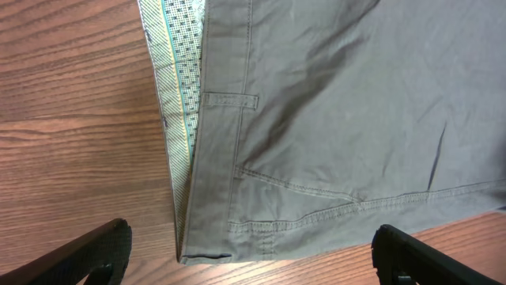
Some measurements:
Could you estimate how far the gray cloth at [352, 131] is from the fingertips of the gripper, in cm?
20.4

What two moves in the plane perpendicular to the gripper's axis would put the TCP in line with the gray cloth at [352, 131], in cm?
10.2 right, then 3.3 down

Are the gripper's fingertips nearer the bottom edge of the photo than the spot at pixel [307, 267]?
no

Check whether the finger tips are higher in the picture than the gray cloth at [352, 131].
no

